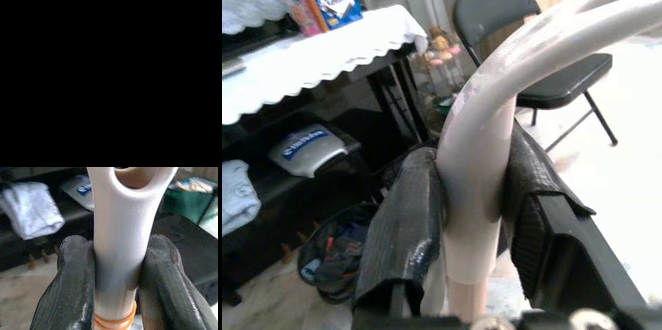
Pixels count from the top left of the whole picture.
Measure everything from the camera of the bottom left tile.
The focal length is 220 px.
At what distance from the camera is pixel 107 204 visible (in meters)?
0.066

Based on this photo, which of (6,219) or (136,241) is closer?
(136,241)

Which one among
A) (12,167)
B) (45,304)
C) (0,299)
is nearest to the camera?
(45,304)

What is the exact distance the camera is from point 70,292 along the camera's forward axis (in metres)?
0.064

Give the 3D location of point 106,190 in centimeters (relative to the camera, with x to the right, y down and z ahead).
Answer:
(-0.1, -1.7, 6.3)

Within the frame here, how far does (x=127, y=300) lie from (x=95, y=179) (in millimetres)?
57

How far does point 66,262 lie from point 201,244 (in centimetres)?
98.7

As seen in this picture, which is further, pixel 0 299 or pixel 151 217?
pixel 0 299

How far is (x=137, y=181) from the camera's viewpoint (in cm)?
7.1

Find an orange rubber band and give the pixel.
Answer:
(113,324)

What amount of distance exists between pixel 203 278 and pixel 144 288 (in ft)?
2.711

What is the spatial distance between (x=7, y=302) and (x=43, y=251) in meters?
0.308

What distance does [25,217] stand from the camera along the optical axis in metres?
0.670

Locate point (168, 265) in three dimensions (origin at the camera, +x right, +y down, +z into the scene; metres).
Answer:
(0.020, 0.006, 0.076)

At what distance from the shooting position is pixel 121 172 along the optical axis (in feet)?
0.234

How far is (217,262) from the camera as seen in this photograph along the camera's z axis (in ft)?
2.915

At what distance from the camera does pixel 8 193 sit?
2.288 ft

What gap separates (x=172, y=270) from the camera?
0.240 ft
